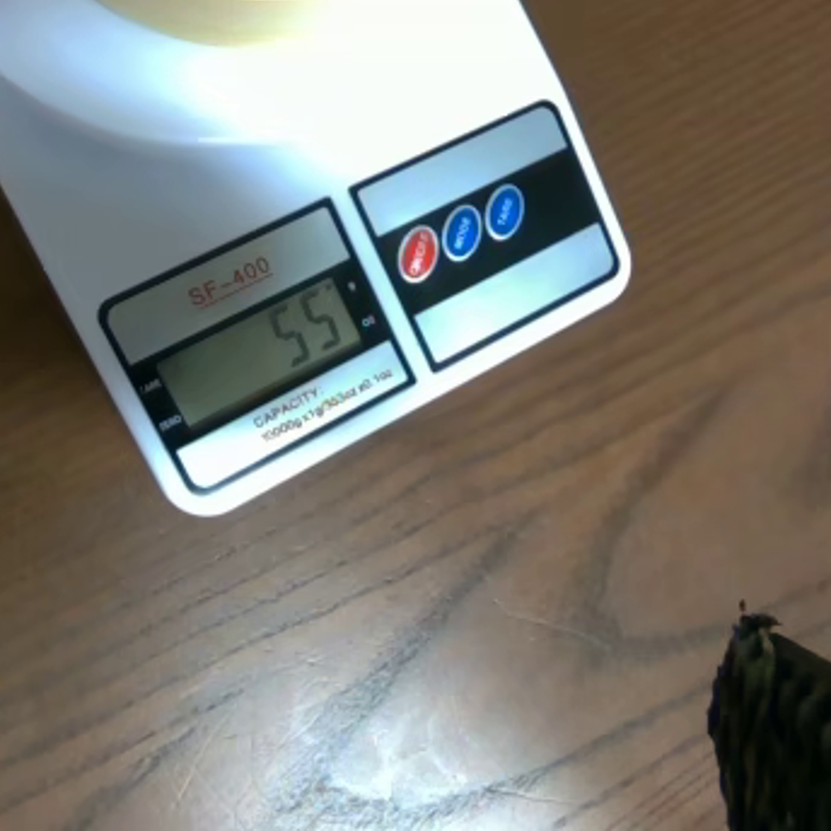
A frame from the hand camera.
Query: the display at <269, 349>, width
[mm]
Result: 19
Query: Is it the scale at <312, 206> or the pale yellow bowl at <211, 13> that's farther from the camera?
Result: scale
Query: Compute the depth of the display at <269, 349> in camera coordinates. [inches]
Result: 8.1
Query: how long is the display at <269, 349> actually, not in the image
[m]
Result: 0.051
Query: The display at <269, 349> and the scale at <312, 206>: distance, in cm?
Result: 3.9
